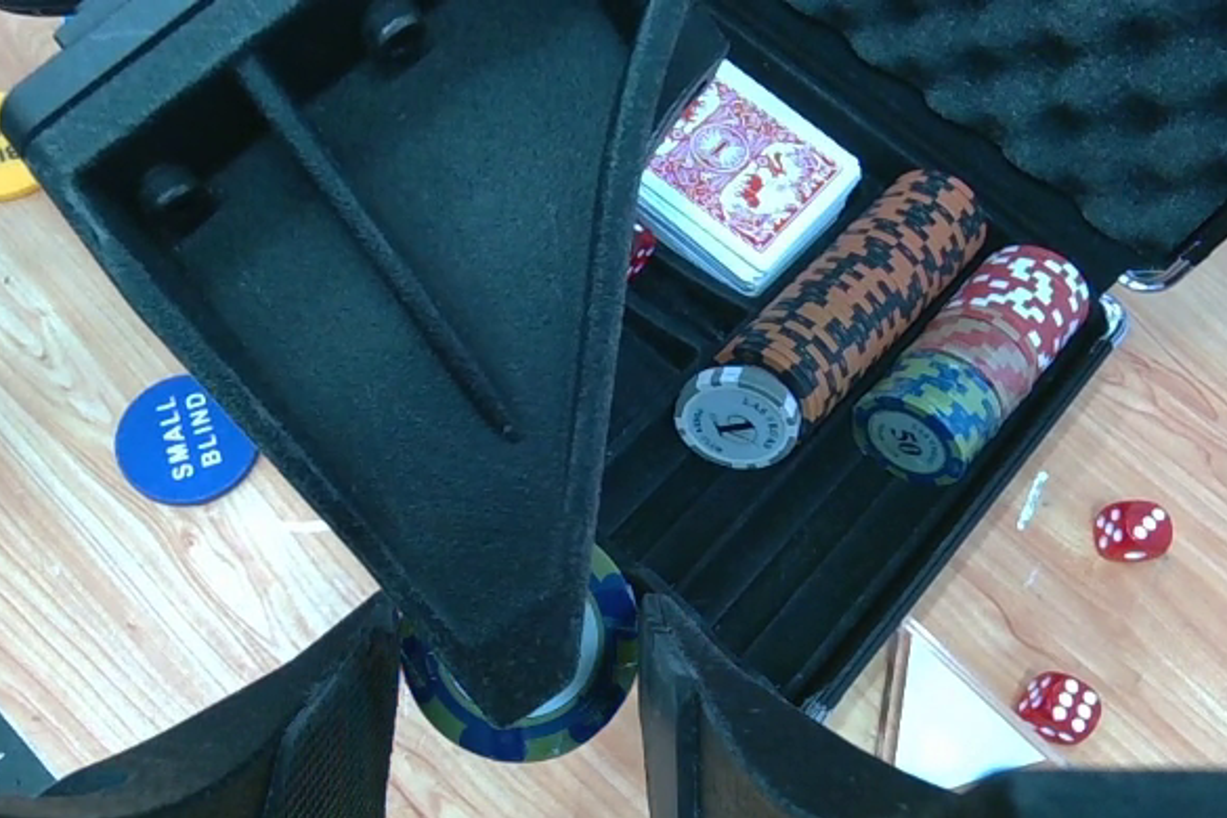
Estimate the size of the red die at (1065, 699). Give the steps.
True size ≈ 2.1 cm
Edges: (1042, 735), (1079, 679)
Size in pixels = √((1079 − 1042)² + (735 − 679)²) = 67 px
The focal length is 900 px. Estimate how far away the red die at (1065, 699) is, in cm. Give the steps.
Depth = focal length × true size ÷ size in pixels = 900 × 2.1 ÷ 67 = 28.2 cm
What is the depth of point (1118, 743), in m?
0.296
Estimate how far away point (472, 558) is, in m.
0.110
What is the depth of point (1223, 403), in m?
0.346
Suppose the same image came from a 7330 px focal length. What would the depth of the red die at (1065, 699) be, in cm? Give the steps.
Depth = focal length × true size ÷ size in pixels = 7330 × 2.1 ÷ 67 = 229.7 cm
